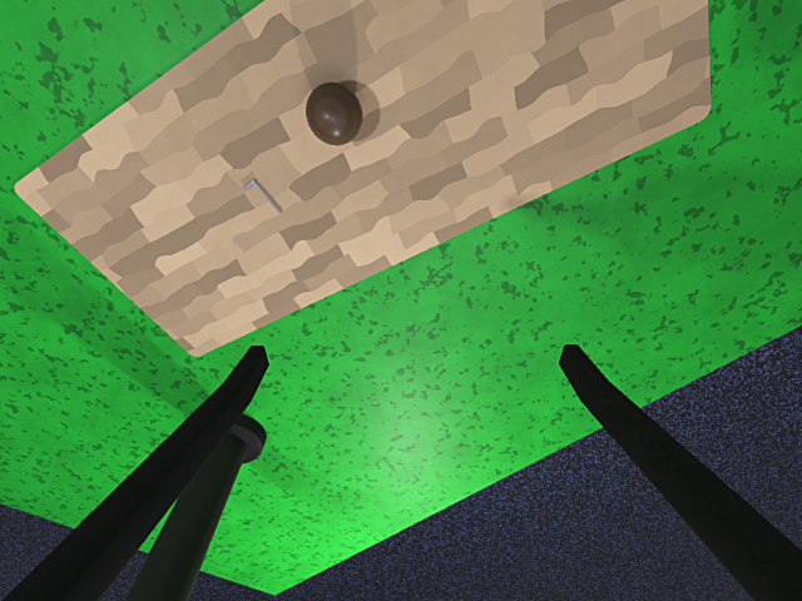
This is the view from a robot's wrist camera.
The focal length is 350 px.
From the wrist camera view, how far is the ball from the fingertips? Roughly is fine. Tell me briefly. 21 centimeters.
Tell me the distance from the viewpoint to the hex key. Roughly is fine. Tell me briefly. Close to 31 centimeters.
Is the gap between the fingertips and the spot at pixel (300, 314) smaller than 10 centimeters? Nope
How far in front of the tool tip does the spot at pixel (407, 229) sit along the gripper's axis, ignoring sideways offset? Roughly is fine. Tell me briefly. Still 23 centimeters.
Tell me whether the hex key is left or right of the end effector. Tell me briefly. Left for the hex key.
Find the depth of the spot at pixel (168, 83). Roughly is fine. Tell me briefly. The camera is 27 centimeters from the spot at pixel (168, 83).
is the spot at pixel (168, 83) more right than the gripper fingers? Nope
